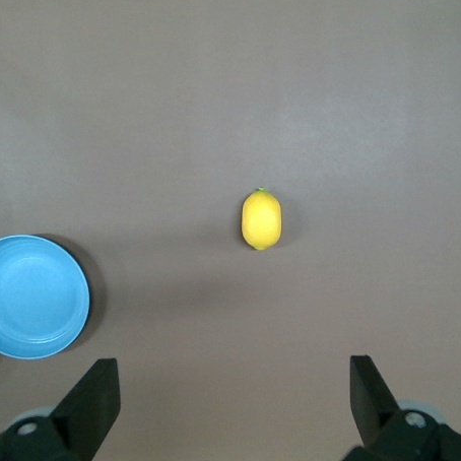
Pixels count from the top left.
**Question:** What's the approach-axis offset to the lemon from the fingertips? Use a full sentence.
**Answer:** The along-axis distance from the fingertips to the lemon works out to 38.8 cm.

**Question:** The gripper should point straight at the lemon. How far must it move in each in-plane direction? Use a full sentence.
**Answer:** The planar move that aligns the end effector with the lemon is 1.6 cm right and 2.8 cm up.

